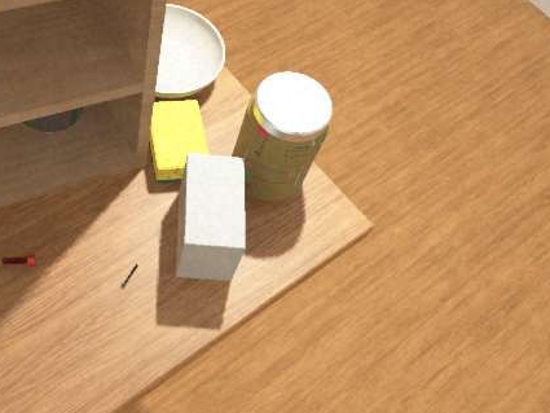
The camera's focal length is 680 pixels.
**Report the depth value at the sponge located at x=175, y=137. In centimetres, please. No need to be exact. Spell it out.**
Seventy-three centimetres

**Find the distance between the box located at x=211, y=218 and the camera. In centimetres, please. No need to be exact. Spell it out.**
Sixty-four centimetres

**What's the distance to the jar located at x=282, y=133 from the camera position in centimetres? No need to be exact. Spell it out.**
Sixty-six centimetres

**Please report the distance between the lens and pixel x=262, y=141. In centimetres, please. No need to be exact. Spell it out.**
Sixty-seven centimetres

